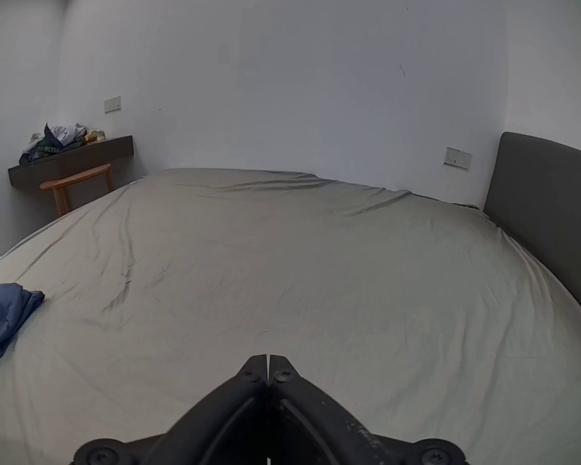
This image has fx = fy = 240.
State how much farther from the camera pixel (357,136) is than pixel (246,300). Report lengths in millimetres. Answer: 764mm
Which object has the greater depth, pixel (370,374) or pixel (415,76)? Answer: pixel (415,76)
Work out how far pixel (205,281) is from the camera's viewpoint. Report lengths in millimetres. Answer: 450mm
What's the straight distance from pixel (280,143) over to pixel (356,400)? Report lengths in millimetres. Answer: 1224mm
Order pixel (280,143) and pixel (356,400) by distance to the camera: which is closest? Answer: pixel (356,400)
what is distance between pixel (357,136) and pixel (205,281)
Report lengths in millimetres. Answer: 1074mm
